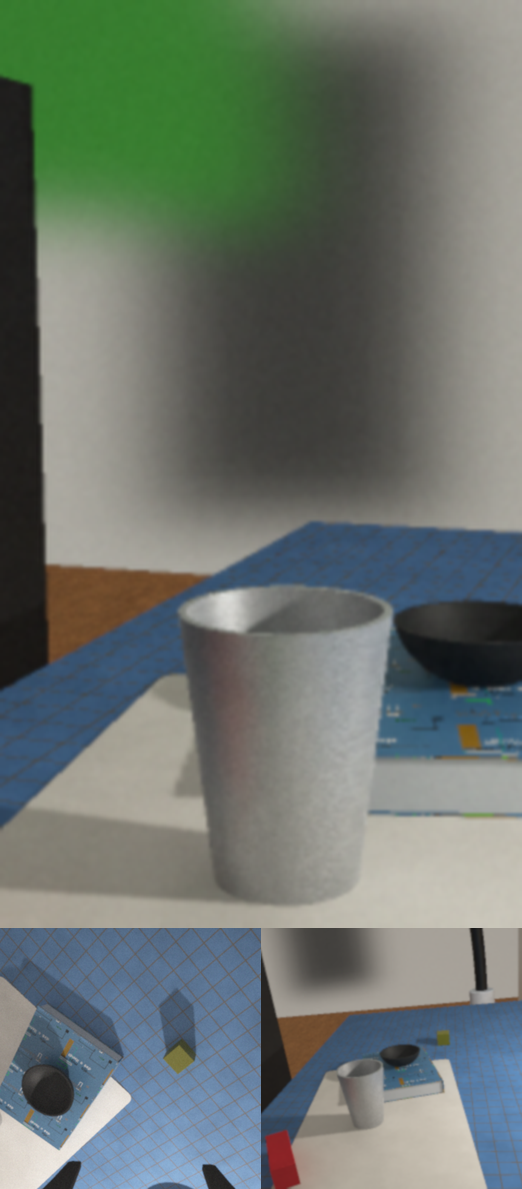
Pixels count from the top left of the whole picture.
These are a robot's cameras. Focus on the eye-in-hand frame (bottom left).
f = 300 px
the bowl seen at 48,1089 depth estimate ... 0.482 metres
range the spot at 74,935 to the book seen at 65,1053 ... 0.170 metres
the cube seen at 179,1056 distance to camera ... 0.401 metres
